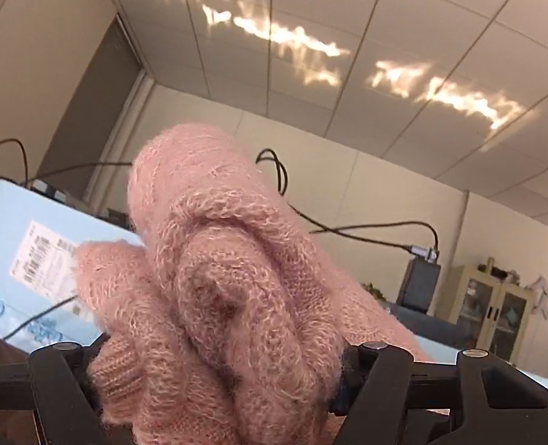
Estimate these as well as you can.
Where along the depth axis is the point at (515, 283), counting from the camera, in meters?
Estimated at 3.98 m.
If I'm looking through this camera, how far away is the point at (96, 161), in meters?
Close to 3.91 m.
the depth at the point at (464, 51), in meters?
It's about 2.42 m away.
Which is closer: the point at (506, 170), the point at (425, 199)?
The point at (506, 170) is in front.
